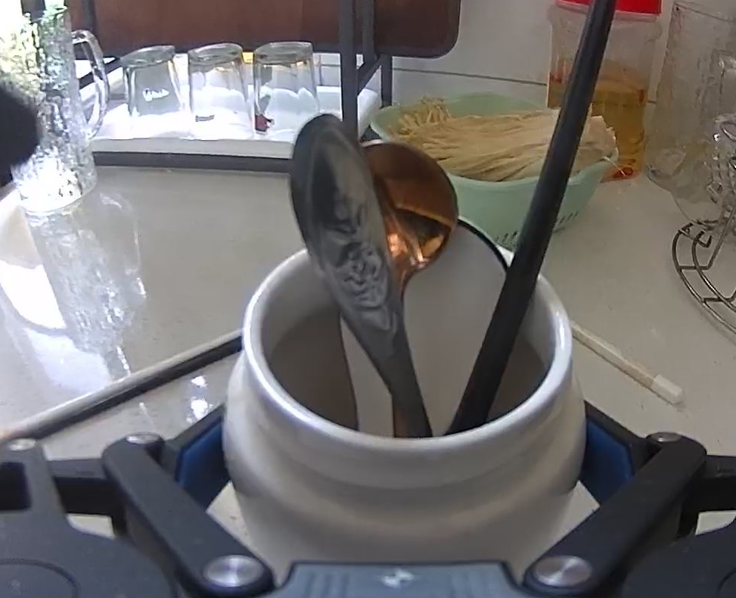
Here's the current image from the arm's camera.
<question>Depth estimate for point (534, 379), please.</question>
<answer>~10.9 cm.</answer>
<question>does point (411, 90) sit closer to the lens than point (723, 473) does</question>
<answer>No.</answer>
<question>How far from the camera would you say point (430, 77) is?</question>
<answer>~52.6 cm.</answer>
<question>Say which is more distant from the camera: point (644, 406) or point (377, 533).</question>
<answer>Point (644, 406).</answer>
<question>From where this photo was taken, how far away is point (613, 154)?</question>
<answer>~32.3 cm.</answer>
